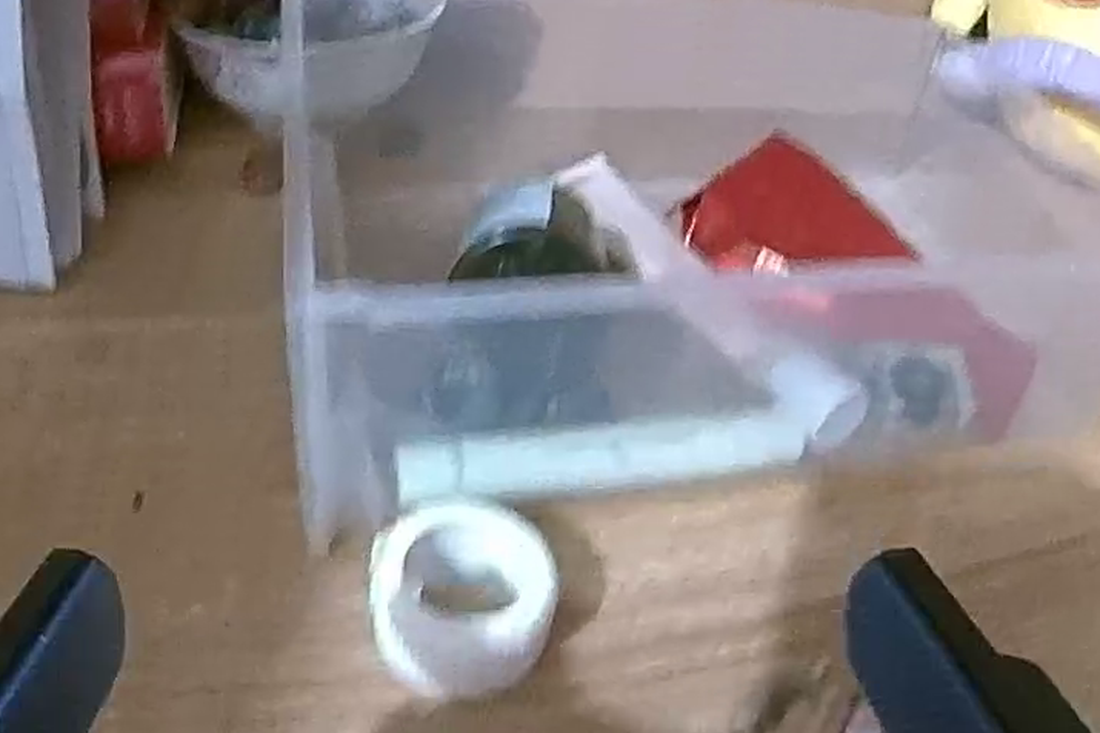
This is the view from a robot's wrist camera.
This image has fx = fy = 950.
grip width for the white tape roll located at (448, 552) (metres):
0.038
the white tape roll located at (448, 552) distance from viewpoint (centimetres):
20.3
